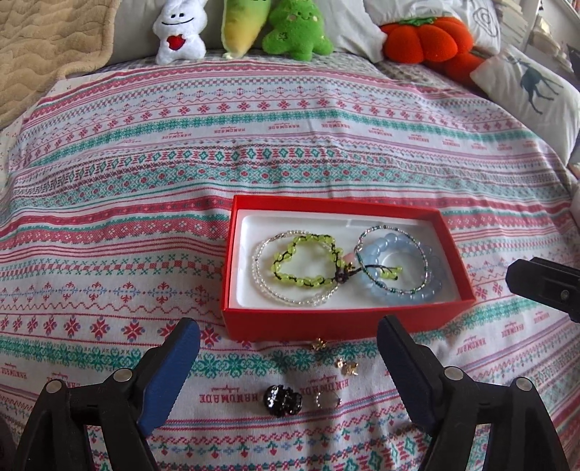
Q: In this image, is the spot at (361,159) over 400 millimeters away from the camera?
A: No.
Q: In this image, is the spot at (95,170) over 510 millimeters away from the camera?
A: No.
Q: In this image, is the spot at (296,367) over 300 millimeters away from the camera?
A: No.
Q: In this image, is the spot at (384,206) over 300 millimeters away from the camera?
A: No.
